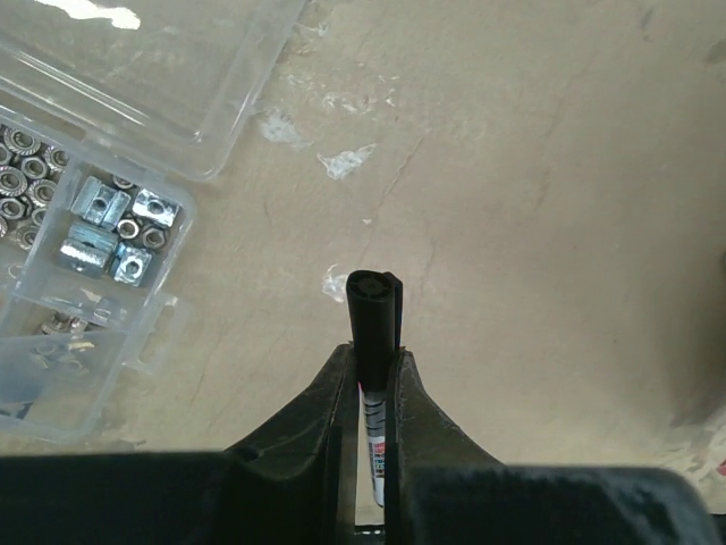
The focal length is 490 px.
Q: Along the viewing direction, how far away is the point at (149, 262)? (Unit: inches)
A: It's about 9.9 inches away.
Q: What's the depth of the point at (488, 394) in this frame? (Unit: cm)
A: 33.5 centimetres, roughly.
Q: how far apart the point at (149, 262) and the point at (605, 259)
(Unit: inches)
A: About 10.9 inches, straight-line.
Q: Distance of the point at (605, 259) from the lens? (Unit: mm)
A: The depth is 317 millimetres.
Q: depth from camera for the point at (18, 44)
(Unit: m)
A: Estimated at 0.212 metres.
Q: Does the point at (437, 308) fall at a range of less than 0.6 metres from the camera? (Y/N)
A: Y
